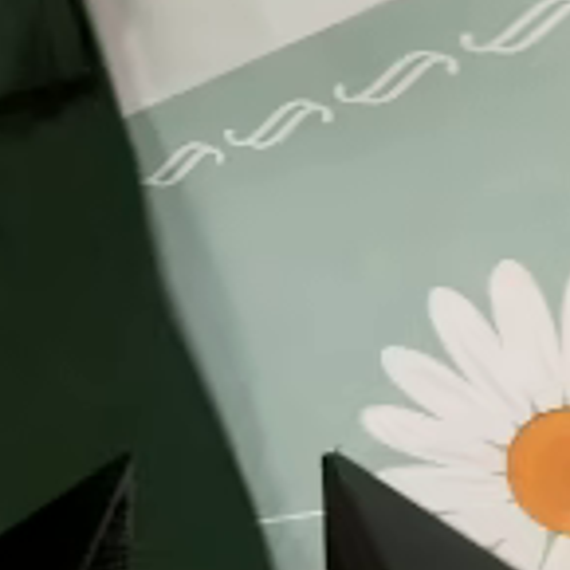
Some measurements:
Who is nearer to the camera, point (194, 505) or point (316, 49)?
point (316, 49)
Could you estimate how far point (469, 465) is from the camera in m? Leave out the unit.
0.249
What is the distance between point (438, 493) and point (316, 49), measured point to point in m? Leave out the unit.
0.127
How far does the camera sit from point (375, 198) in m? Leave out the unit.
0.248
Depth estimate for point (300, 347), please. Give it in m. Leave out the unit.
0.265
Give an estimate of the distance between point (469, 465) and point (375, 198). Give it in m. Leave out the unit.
0.077
